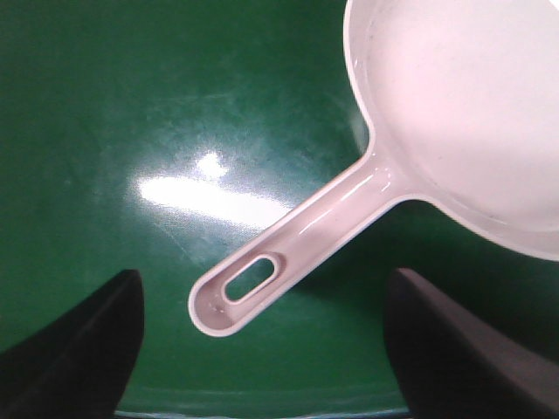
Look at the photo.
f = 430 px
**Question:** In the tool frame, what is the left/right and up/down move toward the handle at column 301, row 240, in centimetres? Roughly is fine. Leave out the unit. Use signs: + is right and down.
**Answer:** [2, 3]

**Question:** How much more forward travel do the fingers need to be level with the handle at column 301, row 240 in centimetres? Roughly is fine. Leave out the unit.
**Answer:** 9

